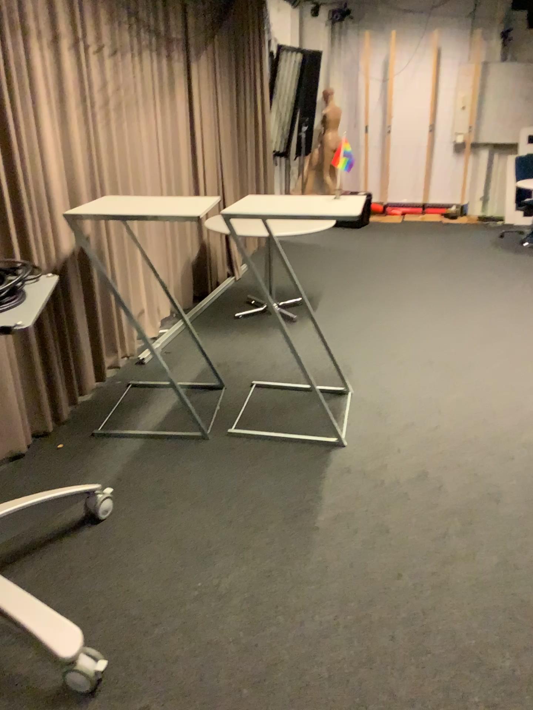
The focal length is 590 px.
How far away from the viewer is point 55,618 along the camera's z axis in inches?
65.6

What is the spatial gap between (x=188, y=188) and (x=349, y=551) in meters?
3.29

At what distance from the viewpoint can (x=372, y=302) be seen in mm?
4863

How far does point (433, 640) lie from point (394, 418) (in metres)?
1.39

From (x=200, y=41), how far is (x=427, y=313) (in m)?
2.72

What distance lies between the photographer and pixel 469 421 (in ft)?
9.90

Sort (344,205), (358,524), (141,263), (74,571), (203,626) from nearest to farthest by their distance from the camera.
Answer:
(203,626), (74,571), (358,524), (344,205), (141,263)

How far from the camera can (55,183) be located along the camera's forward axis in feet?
9.47

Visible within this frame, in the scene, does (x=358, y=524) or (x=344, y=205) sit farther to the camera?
(x=344, y=205)

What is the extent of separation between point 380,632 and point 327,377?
188 cm

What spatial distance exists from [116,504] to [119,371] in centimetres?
134

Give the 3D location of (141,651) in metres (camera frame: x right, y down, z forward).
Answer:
(-0.37, 0.91, 1.75)

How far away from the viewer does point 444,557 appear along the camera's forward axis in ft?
6.92

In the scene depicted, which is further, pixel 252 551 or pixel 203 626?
pixel 252 551

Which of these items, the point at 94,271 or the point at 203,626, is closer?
the point at 203,626

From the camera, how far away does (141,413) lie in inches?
124

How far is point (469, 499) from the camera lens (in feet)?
7.92

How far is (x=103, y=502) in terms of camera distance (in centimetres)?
231

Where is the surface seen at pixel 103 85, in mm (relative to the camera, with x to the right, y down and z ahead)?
(-894, -1437, 3234)

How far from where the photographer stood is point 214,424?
119 inches

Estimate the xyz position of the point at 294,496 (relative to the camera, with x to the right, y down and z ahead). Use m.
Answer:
(0.12, 0.63, 2.46)

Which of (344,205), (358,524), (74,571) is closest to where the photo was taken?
(74,571)

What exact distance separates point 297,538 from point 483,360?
6.79 feet
